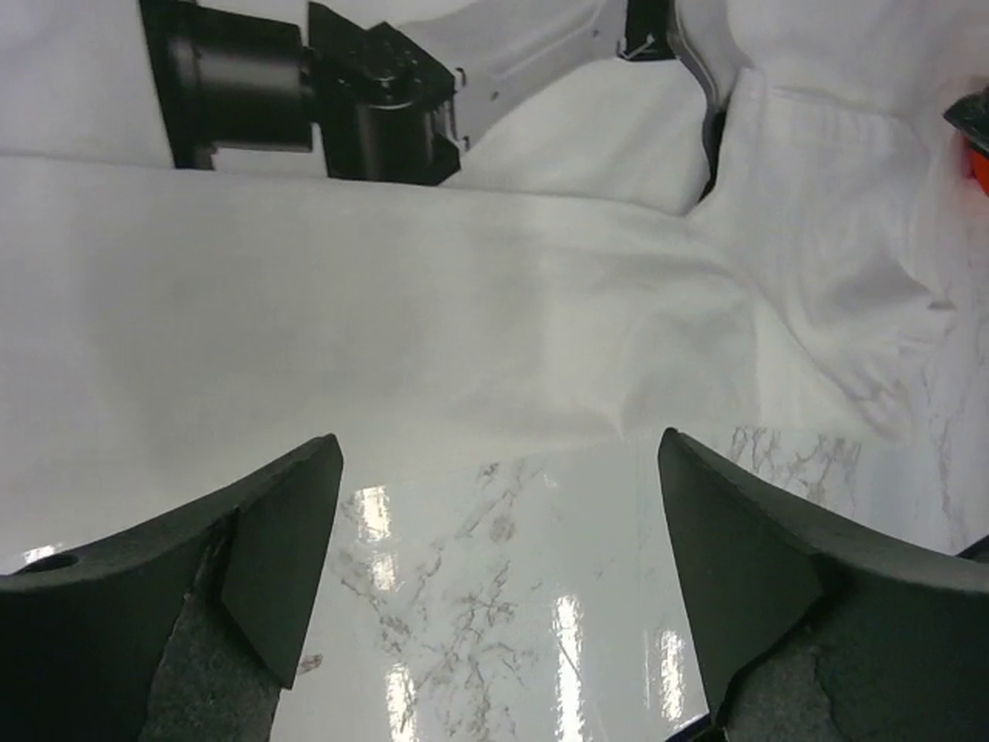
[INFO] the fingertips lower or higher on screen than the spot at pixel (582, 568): higher
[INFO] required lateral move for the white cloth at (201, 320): left
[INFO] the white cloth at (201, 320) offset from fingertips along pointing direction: 6 centimeters
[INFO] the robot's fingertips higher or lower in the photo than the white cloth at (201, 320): lower
